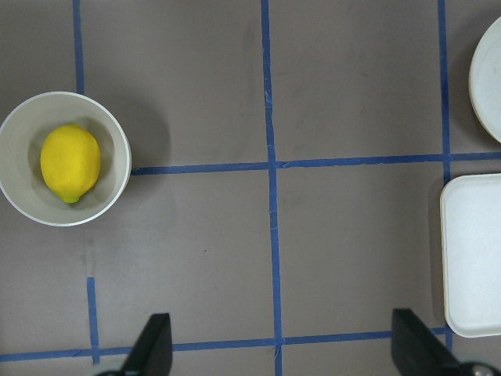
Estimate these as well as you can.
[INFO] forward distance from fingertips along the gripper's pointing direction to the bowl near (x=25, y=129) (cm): 28
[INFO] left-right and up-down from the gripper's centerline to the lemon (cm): 22 to the left, 6 up
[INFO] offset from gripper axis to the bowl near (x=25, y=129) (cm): 28 to the left, 10 up
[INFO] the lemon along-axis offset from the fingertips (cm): 26
